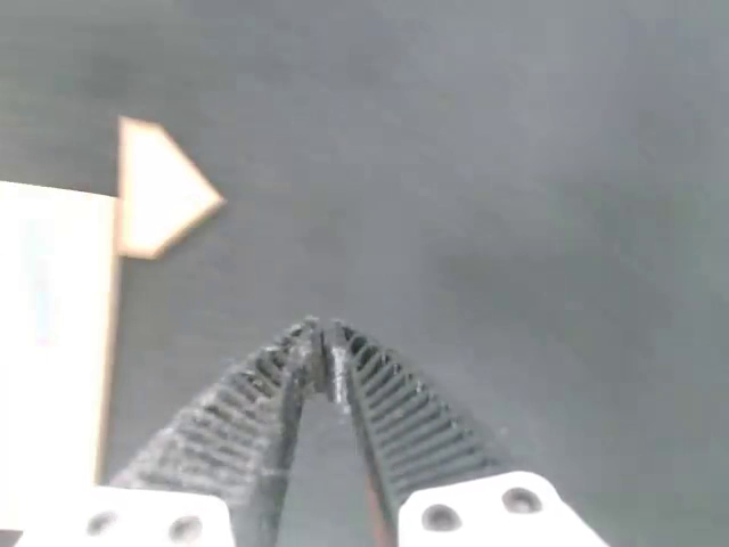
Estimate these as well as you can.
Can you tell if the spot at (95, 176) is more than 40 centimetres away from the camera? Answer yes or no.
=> no
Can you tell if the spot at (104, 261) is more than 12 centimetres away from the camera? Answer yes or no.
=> yes
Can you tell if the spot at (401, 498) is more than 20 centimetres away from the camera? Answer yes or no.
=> no
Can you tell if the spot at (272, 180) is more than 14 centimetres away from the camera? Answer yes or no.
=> yes
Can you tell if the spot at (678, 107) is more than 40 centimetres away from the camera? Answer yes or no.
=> no
